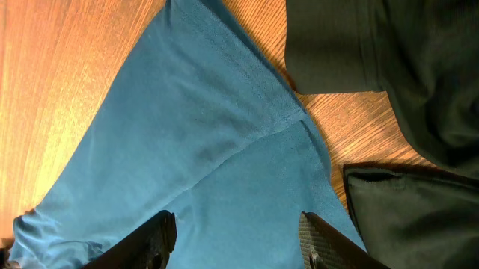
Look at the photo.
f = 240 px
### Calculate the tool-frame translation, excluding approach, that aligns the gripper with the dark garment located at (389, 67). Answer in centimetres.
right: 10.4 cm; up: 4.4 cm

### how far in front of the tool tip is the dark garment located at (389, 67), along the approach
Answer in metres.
about 0.099 m

